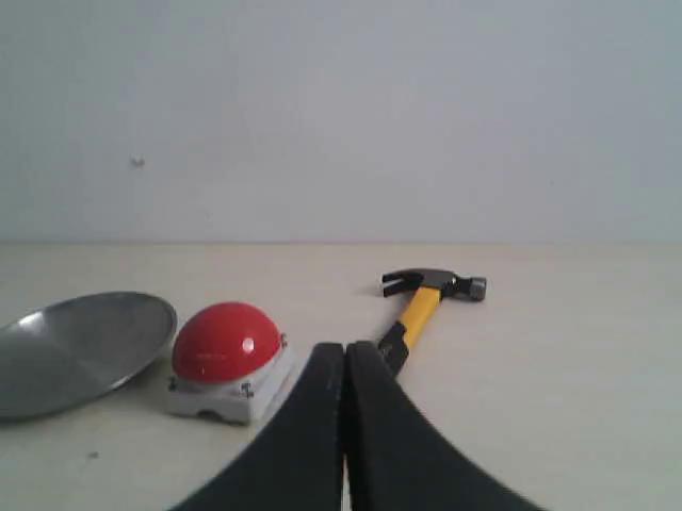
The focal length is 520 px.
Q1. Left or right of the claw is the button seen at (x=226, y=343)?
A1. Left

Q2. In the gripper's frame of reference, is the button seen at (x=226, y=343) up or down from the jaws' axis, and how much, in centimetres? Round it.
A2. 16 cm down

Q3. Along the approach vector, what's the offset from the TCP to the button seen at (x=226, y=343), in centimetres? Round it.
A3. 27 cm

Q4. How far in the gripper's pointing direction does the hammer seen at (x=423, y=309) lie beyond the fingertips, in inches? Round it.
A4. 14 in

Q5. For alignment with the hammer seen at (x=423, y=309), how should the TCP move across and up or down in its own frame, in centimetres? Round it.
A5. 9 cm to the right, then 18 cm down

